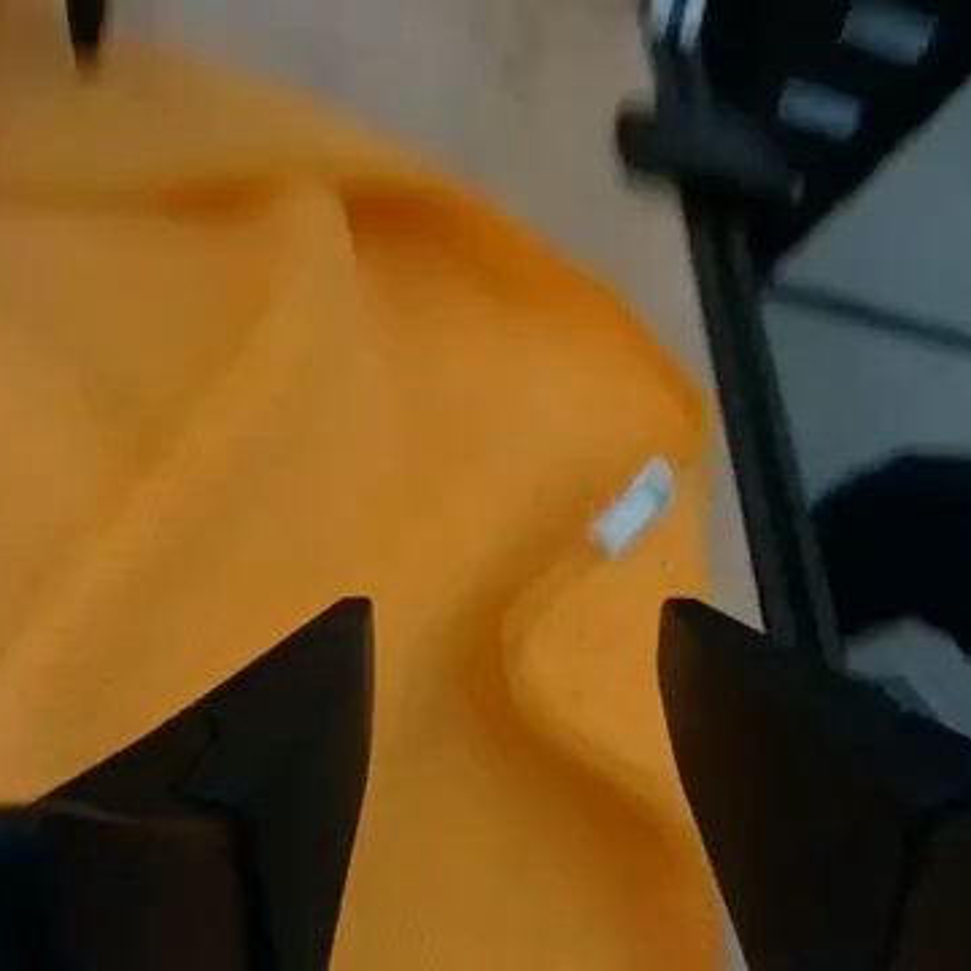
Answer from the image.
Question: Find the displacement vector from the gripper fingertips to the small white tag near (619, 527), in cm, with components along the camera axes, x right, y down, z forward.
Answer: 2.7, -1.2, 8.4

